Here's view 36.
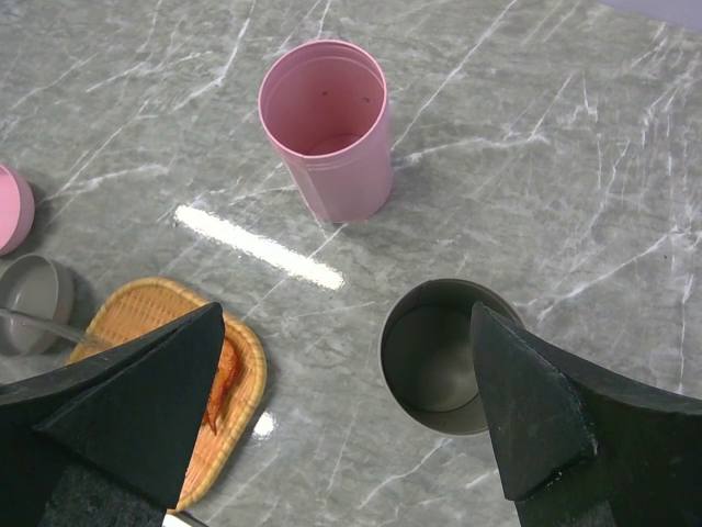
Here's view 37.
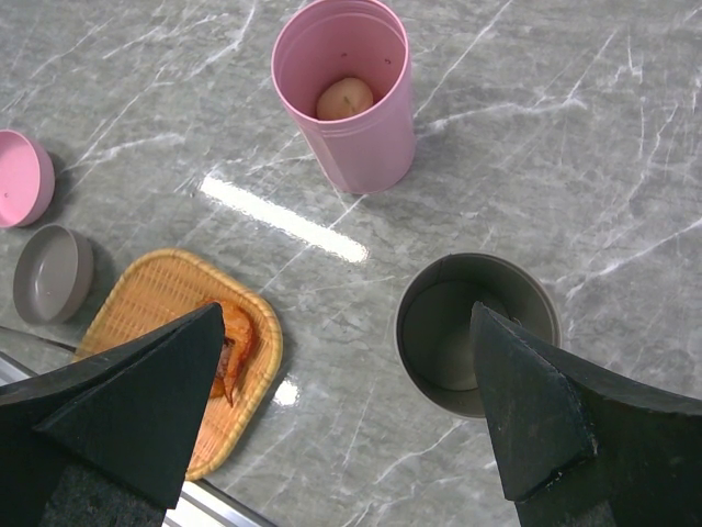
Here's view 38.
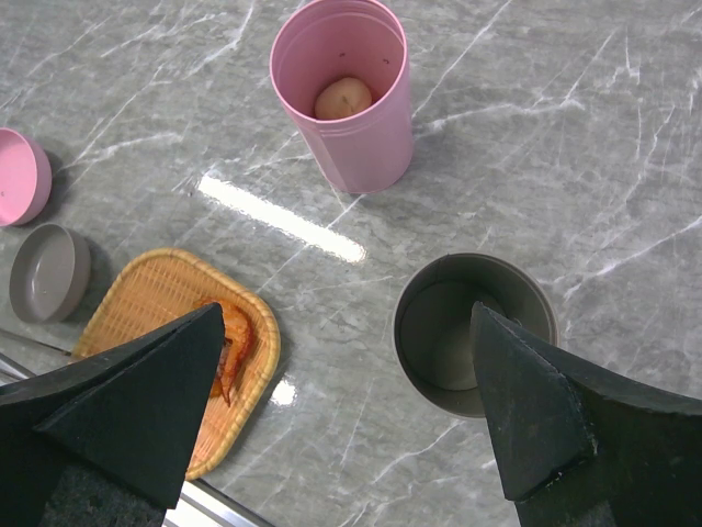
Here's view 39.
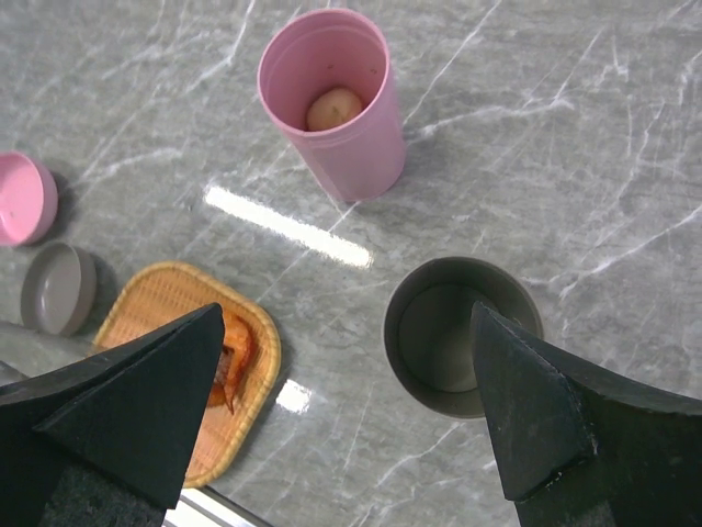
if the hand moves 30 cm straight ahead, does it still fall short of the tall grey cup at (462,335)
no

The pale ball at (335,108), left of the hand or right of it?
left

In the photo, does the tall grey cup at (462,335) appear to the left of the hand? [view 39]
no

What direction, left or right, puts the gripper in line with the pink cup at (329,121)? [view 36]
left

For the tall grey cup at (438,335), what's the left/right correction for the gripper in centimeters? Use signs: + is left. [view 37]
-8.0

